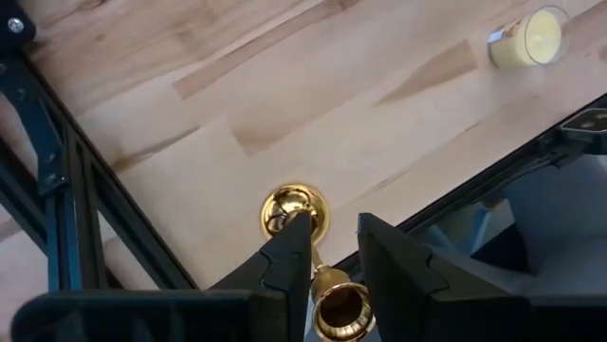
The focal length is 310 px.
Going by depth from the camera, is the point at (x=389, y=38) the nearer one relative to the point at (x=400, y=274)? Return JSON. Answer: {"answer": false}
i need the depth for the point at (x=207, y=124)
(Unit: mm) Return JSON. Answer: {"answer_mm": 275}
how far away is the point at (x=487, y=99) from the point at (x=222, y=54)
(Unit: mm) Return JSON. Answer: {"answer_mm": 273}
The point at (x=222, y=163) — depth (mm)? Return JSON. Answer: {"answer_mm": 283}
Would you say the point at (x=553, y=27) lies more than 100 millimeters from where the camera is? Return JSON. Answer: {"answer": true}
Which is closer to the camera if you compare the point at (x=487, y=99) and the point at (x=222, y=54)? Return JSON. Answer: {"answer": "point at (x=222, y=54)"}
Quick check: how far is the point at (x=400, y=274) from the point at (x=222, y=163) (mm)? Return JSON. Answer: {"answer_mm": 239}
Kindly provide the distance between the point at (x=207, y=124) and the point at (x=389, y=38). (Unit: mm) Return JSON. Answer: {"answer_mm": 190}
